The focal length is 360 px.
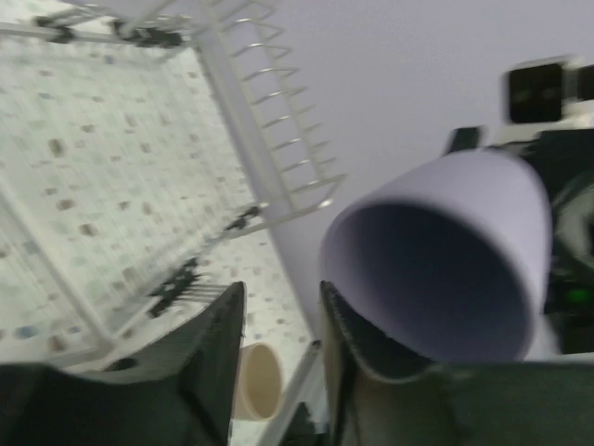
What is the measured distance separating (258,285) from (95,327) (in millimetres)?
344

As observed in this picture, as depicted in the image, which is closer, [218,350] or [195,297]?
[218,350]

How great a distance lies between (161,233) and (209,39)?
0.487 m

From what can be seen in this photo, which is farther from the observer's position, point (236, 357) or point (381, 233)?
point (381, 233)

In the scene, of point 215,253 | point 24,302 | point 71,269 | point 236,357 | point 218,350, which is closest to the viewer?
point 218,350

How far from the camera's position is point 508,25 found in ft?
1.991

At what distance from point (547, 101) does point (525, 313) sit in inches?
7.93

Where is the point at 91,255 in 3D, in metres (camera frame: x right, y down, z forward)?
(-0.245, 0.034, 0.416)

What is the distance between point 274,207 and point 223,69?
0.325m

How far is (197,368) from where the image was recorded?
0.076 m

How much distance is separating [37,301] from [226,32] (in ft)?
2.149

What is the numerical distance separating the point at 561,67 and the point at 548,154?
6.4 cm

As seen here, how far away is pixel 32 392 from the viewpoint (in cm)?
3.4

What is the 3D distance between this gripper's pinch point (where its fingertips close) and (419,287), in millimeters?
69

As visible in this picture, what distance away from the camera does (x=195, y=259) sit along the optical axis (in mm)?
468

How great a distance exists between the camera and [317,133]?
0.766m

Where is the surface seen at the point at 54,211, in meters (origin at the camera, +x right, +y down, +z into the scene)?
(-0.272, -0.016, 0.391)

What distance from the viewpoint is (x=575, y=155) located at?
0.222 m

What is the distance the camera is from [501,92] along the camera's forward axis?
24.96 inches

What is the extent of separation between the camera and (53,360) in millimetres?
348

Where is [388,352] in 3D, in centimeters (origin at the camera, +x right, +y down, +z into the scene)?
(1.8, 2.7, 7.8)

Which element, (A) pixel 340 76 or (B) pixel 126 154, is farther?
(A) pixel 340 76

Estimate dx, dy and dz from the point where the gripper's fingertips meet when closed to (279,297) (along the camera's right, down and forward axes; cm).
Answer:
(-4.1, 12.7, 61.8)

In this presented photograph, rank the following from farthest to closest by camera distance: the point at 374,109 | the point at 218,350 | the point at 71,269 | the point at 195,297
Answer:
the point at 374,109 → the point at 195,297 → the point at 71,269 → the point at 218,350

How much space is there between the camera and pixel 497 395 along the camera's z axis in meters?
0.031

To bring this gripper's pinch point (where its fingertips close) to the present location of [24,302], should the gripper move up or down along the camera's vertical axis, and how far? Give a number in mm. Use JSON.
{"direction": "down", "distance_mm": 48}

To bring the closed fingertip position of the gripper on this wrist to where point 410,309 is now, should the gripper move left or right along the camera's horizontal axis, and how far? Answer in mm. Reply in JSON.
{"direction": "right", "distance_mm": 58}
